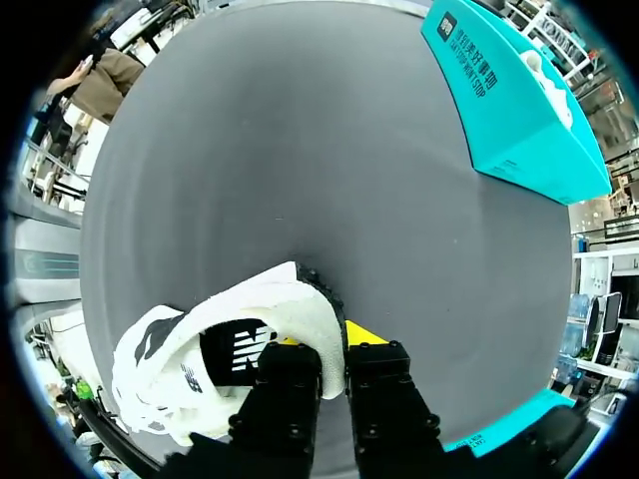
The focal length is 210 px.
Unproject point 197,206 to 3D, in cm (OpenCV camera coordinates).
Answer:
(-14.3, -4.1, 18.0)

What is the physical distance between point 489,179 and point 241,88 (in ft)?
1.115

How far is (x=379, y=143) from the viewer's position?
19.7cm

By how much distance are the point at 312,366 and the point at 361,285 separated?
0.117 m

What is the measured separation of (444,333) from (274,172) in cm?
24.0

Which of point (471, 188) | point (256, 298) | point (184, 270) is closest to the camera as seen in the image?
point (256, 298)

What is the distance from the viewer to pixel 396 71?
0.210 metres

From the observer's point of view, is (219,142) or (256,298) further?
(219,142)

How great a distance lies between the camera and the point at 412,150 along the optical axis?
0.653 feet

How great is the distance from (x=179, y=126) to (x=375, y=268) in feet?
0.992

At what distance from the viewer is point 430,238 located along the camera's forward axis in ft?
0.631

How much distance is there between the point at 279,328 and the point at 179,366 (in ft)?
0.274

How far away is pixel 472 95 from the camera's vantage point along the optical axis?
6.72 inches

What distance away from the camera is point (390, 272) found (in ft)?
0.615

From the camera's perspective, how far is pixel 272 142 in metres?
0.190

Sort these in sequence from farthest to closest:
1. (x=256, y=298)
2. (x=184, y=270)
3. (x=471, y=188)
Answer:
(x=471, y=188) > (x=184, y=270) > (x=256, y=298)

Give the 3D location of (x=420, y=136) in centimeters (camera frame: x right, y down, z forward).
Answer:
(9.7, -12.4, 20.1)

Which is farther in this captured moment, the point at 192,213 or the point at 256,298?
the point at 192,213

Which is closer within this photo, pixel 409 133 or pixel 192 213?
pixel 192 213

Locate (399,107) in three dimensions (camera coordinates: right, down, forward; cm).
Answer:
(7.7, -16.6, 20.3)

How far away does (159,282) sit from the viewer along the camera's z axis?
0.171 metres

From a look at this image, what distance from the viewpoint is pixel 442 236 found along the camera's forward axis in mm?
193

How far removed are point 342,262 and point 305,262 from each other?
33mm
